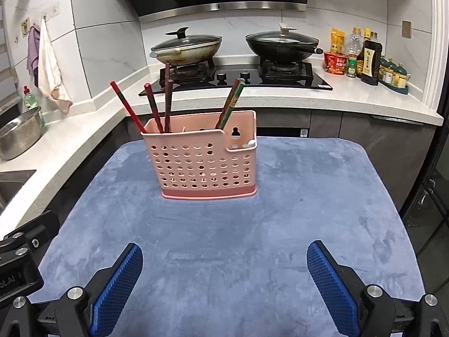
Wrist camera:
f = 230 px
**Question:** The perforated pink plastic basket at (199,161) is how far from the camera (cm)? Round it. Return JSON.
**Answer:** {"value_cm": 37}

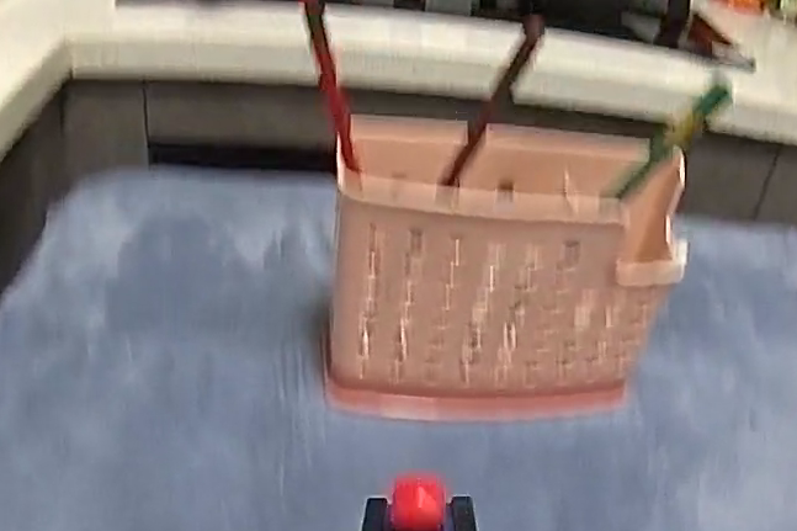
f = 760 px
**Question:** The pink perforated basket at (515,292) is how far from the camera (cm)? Round it. Return JSON.
**Answer:** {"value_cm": 38}

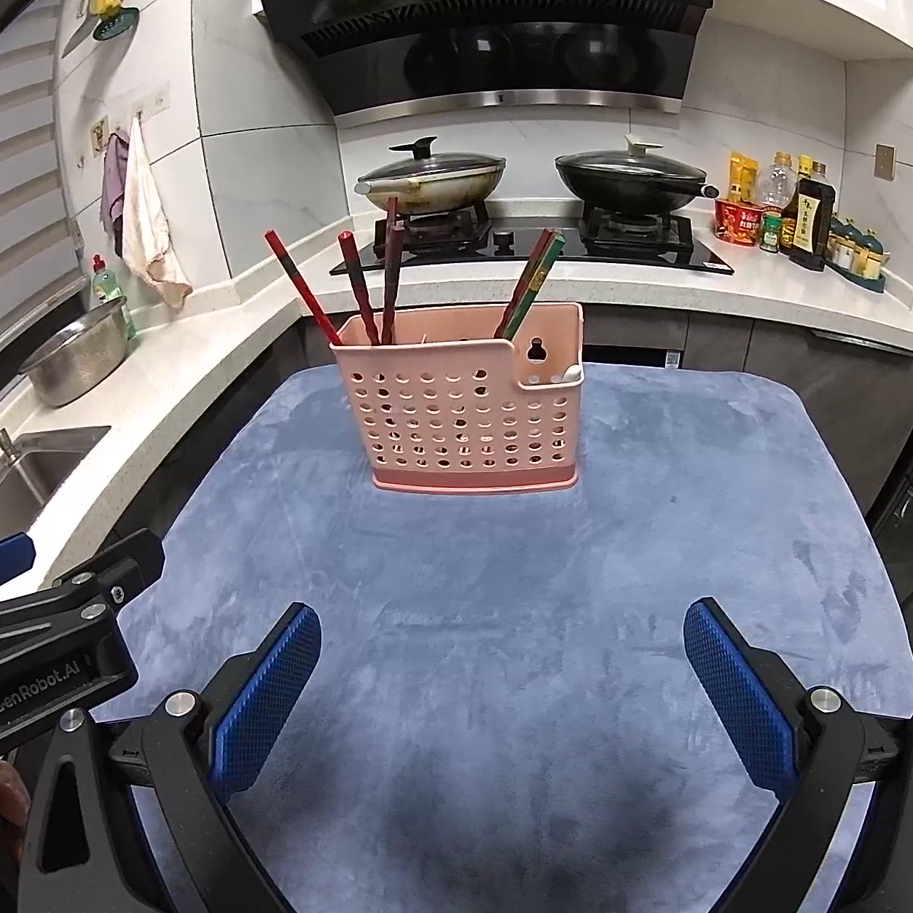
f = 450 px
**Question:** The green chopstick at (555,246) is how far from the camera (cm)? Round it. Return JSON.
**Answer:** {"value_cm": 25}

